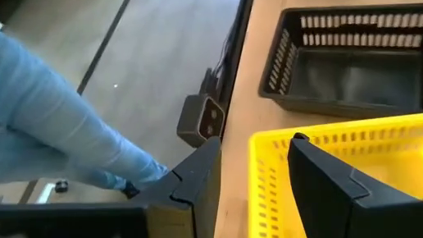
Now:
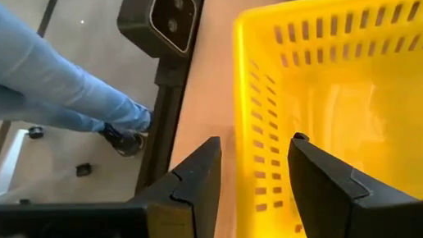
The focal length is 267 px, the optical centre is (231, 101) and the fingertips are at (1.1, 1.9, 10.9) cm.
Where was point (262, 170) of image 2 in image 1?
[264, 231]
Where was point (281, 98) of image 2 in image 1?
[279, 181]
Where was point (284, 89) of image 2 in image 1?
[282, 177]
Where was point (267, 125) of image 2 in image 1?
[269, 202]
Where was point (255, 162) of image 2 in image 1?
[259, 226]
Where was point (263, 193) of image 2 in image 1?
out of view
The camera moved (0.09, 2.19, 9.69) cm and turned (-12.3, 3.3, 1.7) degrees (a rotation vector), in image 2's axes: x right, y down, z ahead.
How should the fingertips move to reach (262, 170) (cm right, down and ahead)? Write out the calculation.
In image 1: (264, 231)
Lens distortion: small
Without the rotation = (264, 231) rotated by (12.3, -3.3, -1.7) degrees = (249, 165)
Disparity in x = 249 - 262 = -13 px
Pixels from centre = 249 - 231 = 18 px
Depth = (focal length · move right - pixels from centre · move ahead) / disparity = (267 · 0.09 - 18 · 9.69) / (-13) = (24.03 - 174.42) / (-13) = -150.39 / (-13) = 11.6 cm
Right of the camera = (x - centre x) · depth / focal length = (262 - 231) · 11.6 / 267 = 1.3 cm
Down from the camera = (y - centre y) · depth / focal length = (170 - 101) · 11.6 / 267 = 3.0 cm
From the fingertips = (right, down, depth) - fingertips = (1.3, 3.0, 11.6) - (1.1, 1.9, 10.9) = (0.2, 1.1, 0.7) cm
Between the fingers? maybe
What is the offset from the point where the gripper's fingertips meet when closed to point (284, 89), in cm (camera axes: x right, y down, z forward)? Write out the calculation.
In image 1: (282, 177)
Lens distortion: small
Without the rotation = (282, 177) rotated by (12.3, -3.3, -1.7) degrees = (266, 116)
Disparity in y = 116 - 89 = 27 px
Pixels from centre = 116 - 101 = 15 px
Depth = (focal length · move down - pixels from centre · move ahead) / disparity = (267 · 2.19 - 15 · 9.69) / 27 = (584.73 - 145.35) / 27 = 439.38 / 27 = 16.3 cm
Right of the camera = (x - centre x) · depth / focal length = (284 - 231) · 16.3 / 267 = 3.2 cm
Down from the camera = (y - centre y) · depth / focal length = (89 - 101) · 16.3 / 267 = -0.7 cm
From the fingertips = (right, down, depth) - fingertips = (3.2, -0.7, 16.3) - (1.1, 1.9, 10.9) = (2.1, -2.6, 5.4) cm
Between the fingers? no
